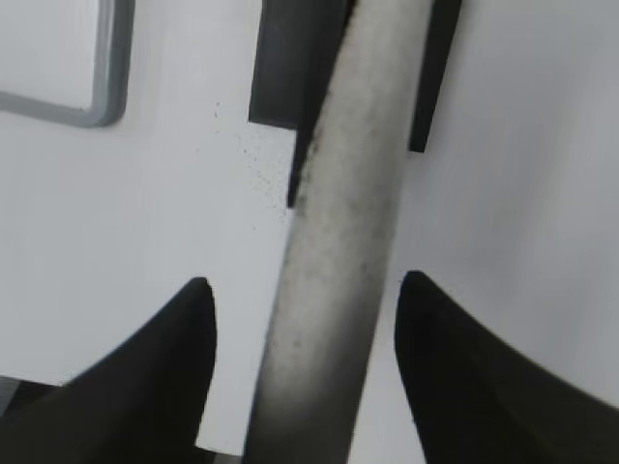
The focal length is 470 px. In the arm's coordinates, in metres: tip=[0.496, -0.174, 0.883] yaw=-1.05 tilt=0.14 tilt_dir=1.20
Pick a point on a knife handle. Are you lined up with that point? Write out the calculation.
Knife handle: pixel (338, 251)
Spot straight below the gripper: (306, 313)
Gap right in the image ≈ 0.008 m
Gap up in the image ≈ 0.034 m
Image right, in the arm's axes = (cos(yaw), sin(yaw)) = (cos(-1.05), sin(-1.05)) = (0.498, -0.867)
Image up, in the arm's axes = (-sin(yaw), cos(yaw)) = (0.867, 0.498)
Move = gap right × image right + gap up × image up = 0.008 × (0.498, -0.867) + 0.034 × (0.867, 0.498) = (0.033, 0.010) m
New position = tip + move = (0.496, -0.174) + (0.033, 0.010) = (0.529, -0.164) m
Distance to move = √(0.033² + 0.010²) = 0.034 m
Lined up (within 0.02 m)? 0.034 ≥ 0.02, so no
